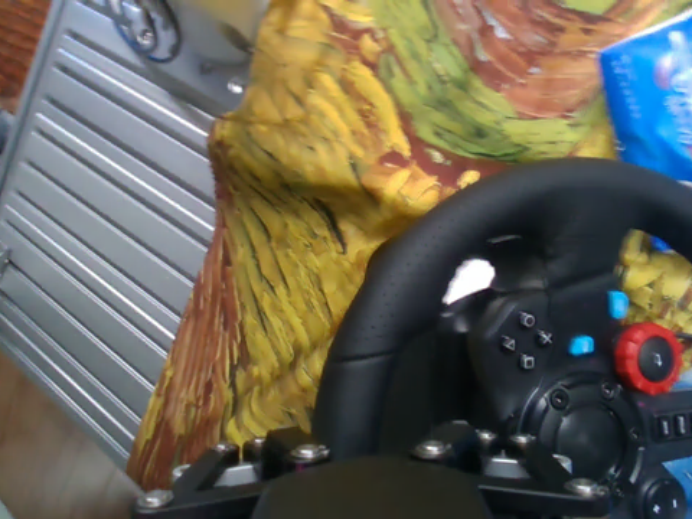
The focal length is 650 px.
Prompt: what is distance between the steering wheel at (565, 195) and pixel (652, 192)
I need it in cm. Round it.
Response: Just about 5 cm.

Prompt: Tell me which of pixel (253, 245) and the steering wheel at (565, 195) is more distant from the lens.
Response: Pixel (253, 245) is further away.

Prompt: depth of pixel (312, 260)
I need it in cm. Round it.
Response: It's about 61 cm away.

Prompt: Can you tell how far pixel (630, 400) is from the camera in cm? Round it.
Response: The camera is 33 cm from pixel (630, 400).

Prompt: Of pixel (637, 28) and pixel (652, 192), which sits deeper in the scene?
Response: Pixel (637, 28) is the farther one.

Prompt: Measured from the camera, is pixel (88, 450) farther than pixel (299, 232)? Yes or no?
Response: yes

